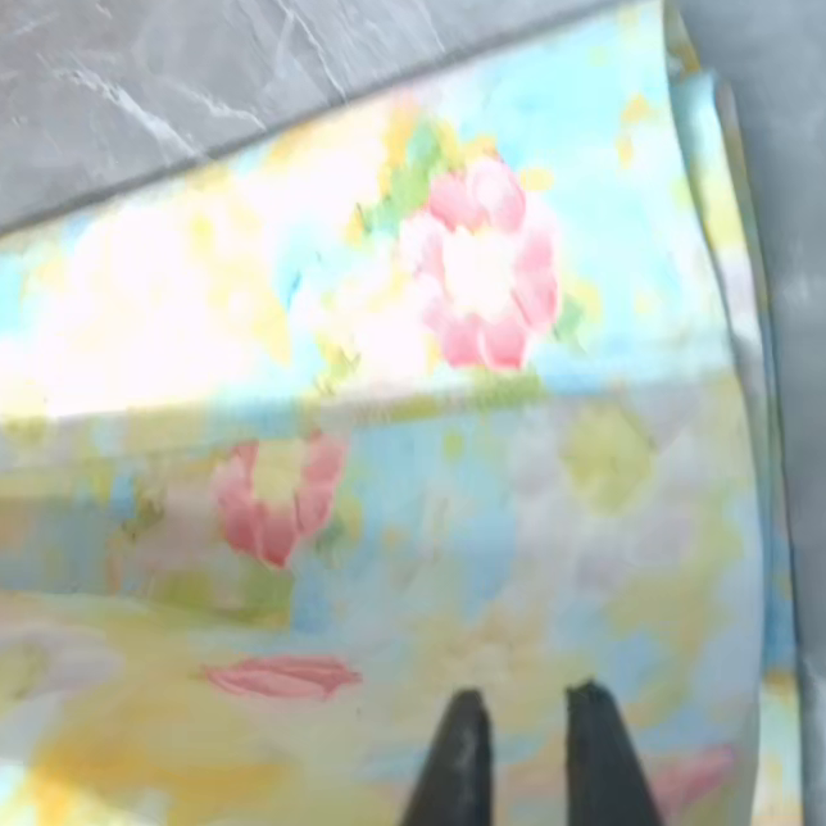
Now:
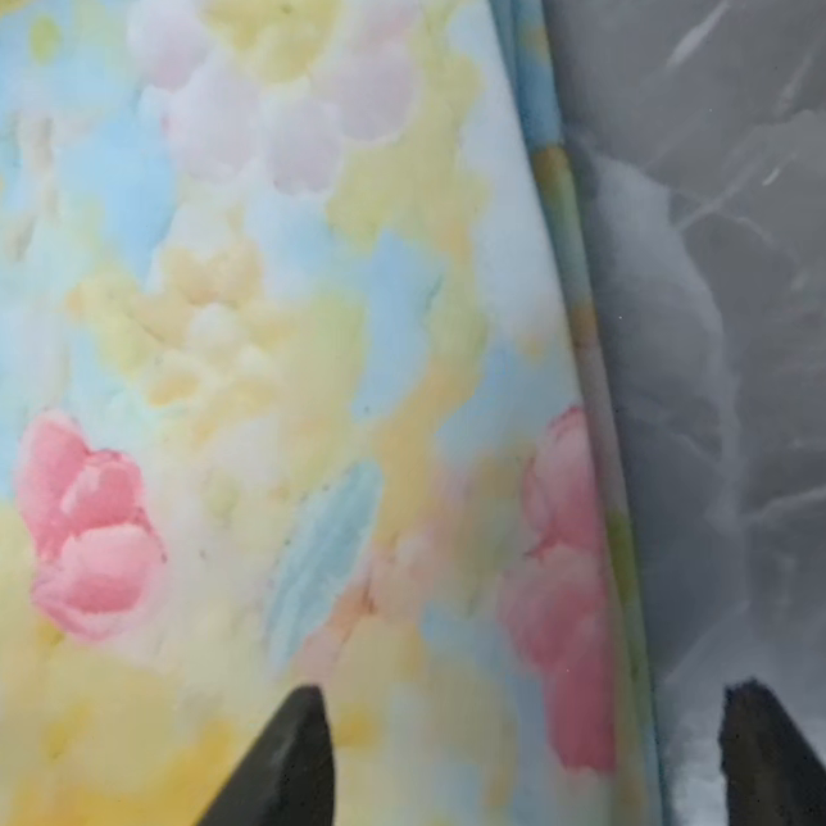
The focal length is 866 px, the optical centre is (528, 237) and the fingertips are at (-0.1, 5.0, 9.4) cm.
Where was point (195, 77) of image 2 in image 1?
[545, 495]
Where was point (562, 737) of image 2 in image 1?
out of view
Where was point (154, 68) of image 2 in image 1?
[520, 482]
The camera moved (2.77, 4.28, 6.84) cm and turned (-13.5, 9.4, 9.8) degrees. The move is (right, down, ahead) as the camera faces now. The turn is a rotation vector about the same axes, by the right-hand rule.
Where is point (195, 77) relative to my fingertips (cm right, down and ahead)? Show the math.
Match in image 1: (545, 495)
Lens distortion: small, but non-square pixels can throw off triangulation
Depth by eye ≈ 13.2 cm
Right of the camera = (x - centre x) × depth / focal length = (195 - 528) × 13.2 / 866 = -5.1 cm
Down from the camera = (y - centre y) × depth / focal length = (77 - 237) × 13.2 / 866 = -2.4 cm
From the fingertips = (right, down, depth) - fingertips = (-5.1, -2.4, 13.2) - (-0.1, 5.0, 9.4) = (-5.0, -7.4, 3.8) cm
Would the fingertips close on that exact spot? no
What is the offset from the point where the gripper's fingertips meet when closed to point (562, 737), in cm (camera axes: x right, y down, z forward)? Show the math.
Match in image 1: out of view, so can't triangulate
Depth by eye ≈ 11.0 cm
Right of the camera ≈ 0.4 cm
Down from the camera ≈ 6.0 cm
From the fingertips = (right, down, depth) - fingertips = (0.4, 6.0, 11.0) - (-0.1, 5.0, 9.4) = (0.5, 1.0, 1.6) cm
Would the fingertips close on that exact spot? maybe
